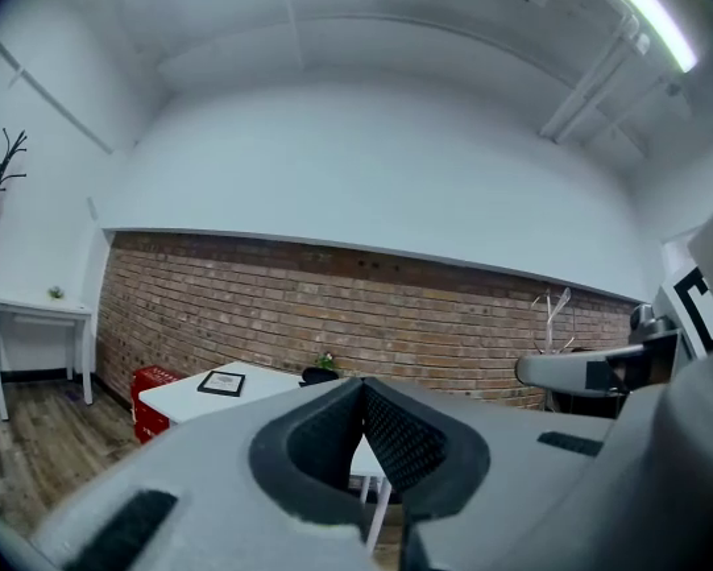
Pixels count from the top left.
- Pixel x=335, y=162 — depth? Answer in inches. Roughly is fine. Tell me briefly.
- The range from the camera to pixel x=335, y=162 is 40 inches.
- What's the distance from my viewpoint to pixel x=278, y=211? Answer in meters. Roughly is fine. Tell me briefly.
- Pixel x=278, y=211 has a depth from the camera of 0.96 meters.
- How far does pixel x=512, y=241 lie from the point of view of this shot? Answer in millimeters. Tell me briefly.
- Relative to the camera, pixel x=512, y=241 sits at a depth of 930 millimeters.
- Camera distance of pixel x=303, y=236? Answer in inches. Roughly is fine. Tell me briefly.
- The z-distance from the camera to pixel x=303, y=236 is 37 inches.
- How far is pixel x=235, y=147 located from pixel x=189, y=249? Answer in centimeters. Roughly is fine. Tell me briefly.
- The 3D distance between pixel x=235, y=147 and pixel x=189, y=249 comes to 75 centimeters.
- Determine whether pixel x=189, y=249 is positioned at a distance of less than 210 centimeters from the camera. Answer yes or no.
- Yes
